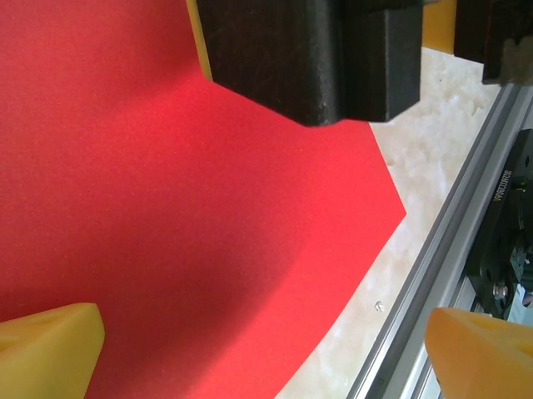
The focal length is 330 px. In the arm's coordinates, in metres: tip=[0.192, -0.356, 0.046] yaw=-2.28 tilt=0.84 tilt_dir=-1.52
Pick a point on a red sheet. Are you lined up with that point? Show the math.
Red sheet: at (221, 228)
Going straight down, the gripper lands at: (206, 302)
Error right in the picture ≈ 0.005 m
Error up in the picture ≈ 0.027 m
Picture right, in the arm's axes = (cos(yaw), sin(yaw)) = (cos(-2.28), sin(-2.28)) = (-0.651, -0.759)
Picture up, in the arm's axes = (-sin(yaw), cos(yaw)) = (0.759, -0.651)
Move = error right × picture right + error up × picture up = 0.005 × (-0.651, -0.759) + 0.027 × (0.759, -0.651) = (0.017, -0.021) m
Target = tip + move = (0.192, -0.356) + (0.017, -0.021) = (0.209, -0.377) m
Length of the move = √(0.017² + (-0.021)²) = 0.027 m
Lined up (within 0.02 m)? 0.027 ≥ 0.02, so no
